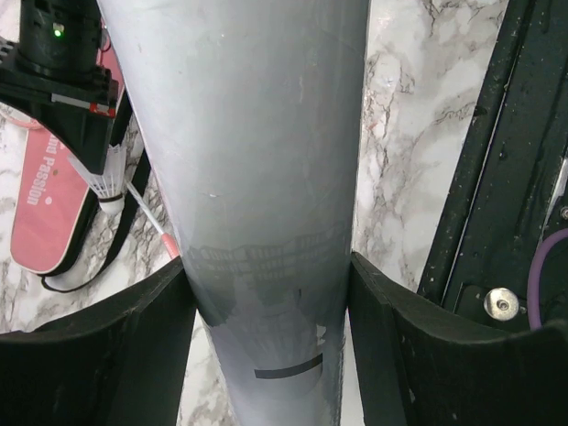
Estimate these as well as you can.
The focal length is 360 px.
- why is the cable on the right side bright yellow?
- it's not yellow, it's purple
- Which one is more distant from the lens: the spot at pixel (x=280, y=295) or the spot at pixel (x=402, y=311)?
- the spot at pixel (x=280, y=295)
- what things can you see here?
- shiny grey tube, shuttlecock, pink racket cover, black gripper
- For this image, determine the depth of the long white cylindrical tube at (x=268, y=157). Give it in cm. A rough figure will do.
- 8 cm
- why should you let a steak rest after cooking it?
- so it keeps more of its juices
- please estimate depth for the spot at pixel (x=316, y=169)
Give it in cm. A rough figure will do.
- 9 cm
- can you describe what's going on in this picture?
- two black gripper fingers are on either side of a long, shiny grey-white tube, over a white marble-patterned surface. on the left there's a pink and black racket cover with a shuttlecock by it. a black piece of equipment with a purple cable runs along the right side.
